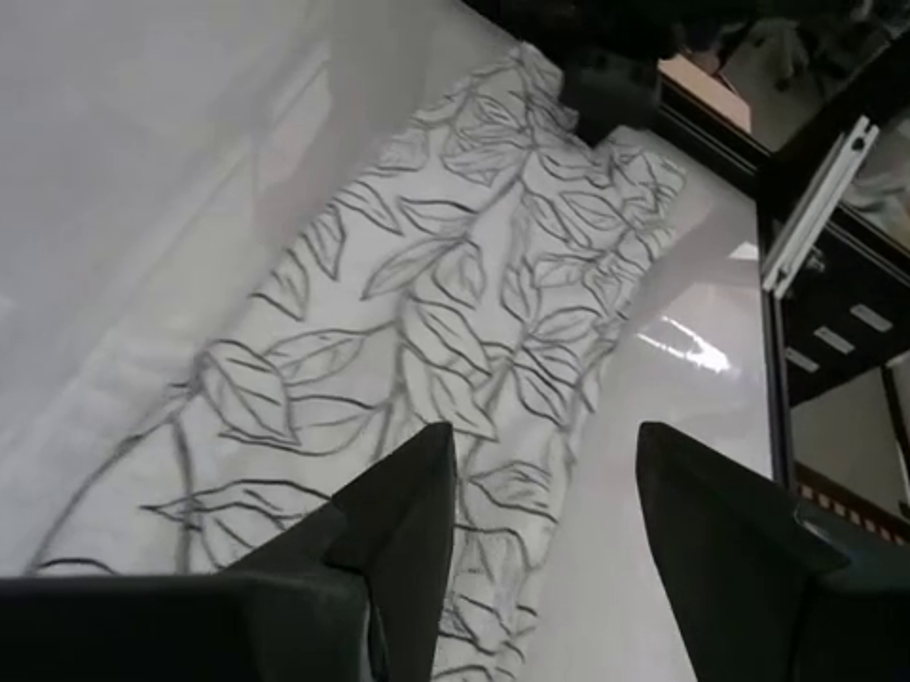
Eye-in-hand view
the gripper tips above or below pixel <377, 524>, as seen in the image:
above
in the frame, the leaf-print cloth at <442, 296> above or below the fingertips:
above
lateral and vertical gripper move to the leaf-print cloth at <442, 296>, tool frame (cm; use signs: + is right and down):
[-3.3, 2.3]
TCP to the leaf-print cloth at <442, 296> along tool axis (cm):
19.2
